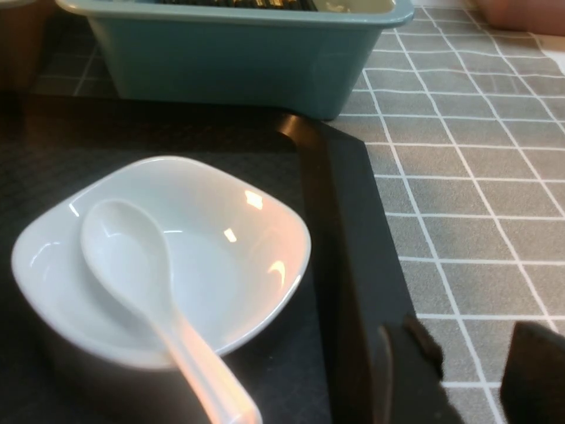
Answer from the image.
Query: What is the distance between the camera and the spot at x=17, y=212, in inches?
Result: 12.0 inches
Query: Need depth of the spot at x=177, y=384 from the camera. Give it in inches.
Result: 9.1 inches
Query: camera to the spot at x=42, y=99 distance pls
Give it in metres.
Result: 0.377 metres
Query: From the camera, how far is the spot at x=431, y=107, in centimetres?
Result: 44.2 centimetres
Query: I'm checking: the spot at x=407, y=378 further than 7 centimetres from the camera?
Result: yep
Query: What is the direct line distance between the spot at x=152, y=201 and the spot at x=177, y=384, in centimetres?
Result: 10.2 centimetres
